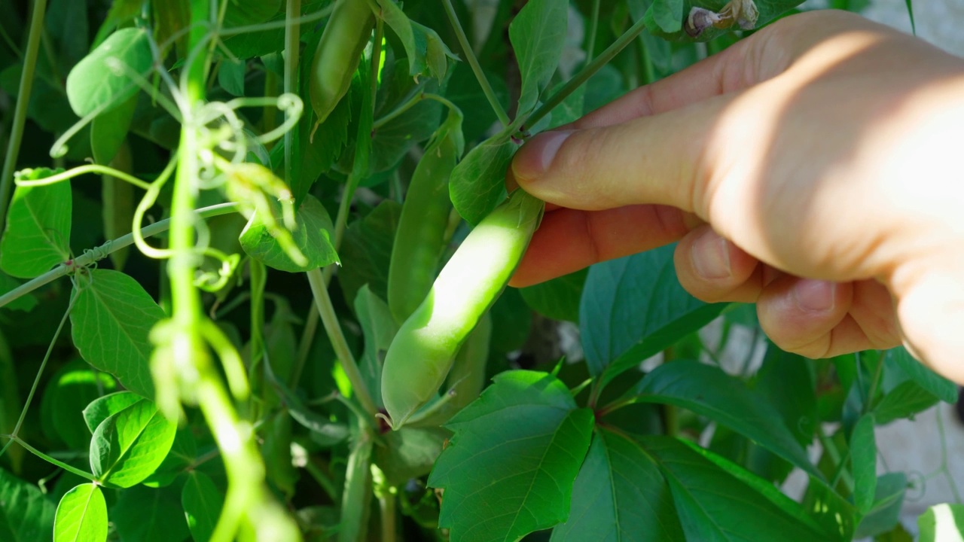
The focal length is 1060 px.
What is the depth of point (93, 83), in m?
0.239
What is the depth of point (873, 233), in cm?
25.6
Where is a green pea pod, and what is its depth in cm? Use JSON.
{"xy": [455, 306], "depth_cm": 29.7}
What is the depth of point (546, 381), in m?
0.354
